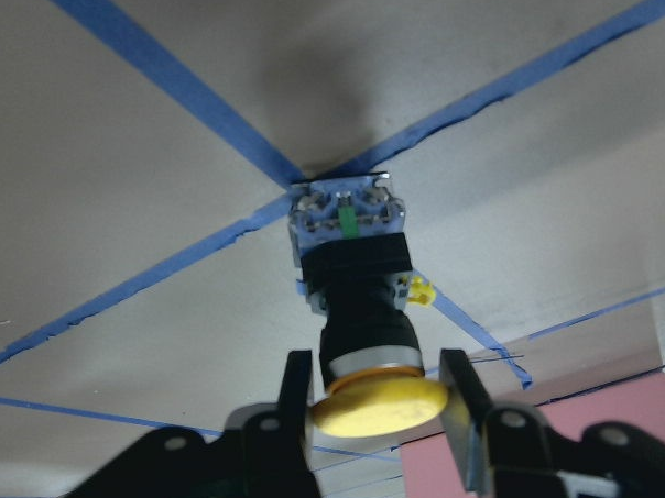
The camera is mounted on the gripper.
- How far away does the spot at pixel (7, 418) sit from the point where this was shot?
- Around 12.7in
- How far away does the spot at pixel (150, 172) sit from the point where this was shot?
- Around 6.4in
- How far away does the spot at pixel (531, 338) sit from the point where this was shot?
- Around 14.3in
